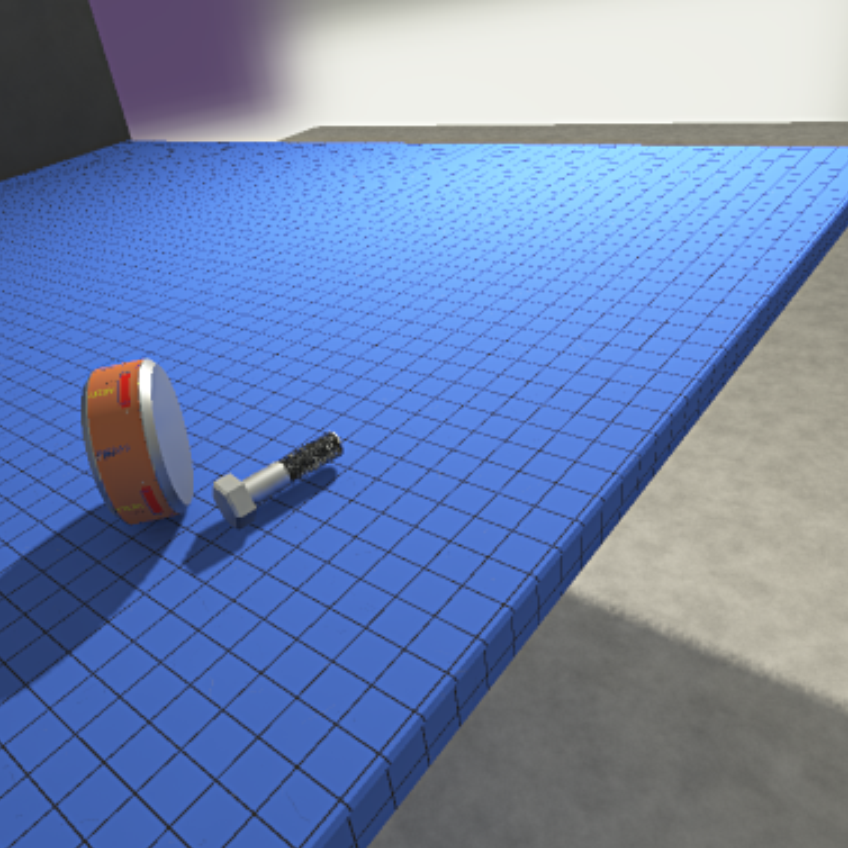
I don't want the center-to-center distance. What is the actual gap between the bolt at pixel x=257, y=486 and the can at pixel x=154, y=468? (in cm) 1.4 cm
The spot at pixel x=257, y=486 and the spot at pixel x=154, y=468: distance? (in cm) 5.6 cm
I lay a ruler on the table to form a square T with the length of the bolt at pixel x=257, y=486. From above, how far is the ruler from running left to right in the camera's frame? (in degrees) 51 degrees
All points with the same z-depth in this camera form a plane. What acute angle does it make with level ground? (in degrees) 58 degrees
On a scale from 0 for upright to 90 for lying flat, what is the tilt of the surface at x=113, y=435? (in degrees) 38 degrees
